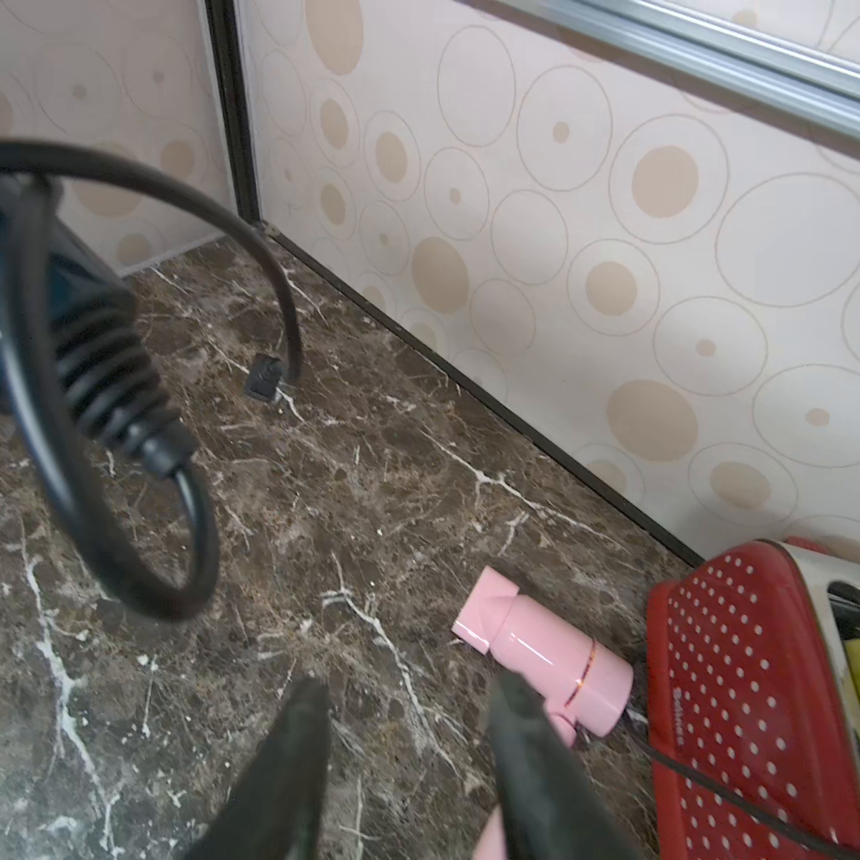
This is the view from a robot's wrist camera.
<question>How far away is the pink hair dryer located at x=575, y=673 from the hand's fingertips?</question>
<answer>About 396 millimetres.</answer>
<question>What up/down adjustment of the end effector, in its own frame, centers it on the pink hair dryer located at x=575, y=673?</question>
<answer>Down: 287 millimetres.</answer>
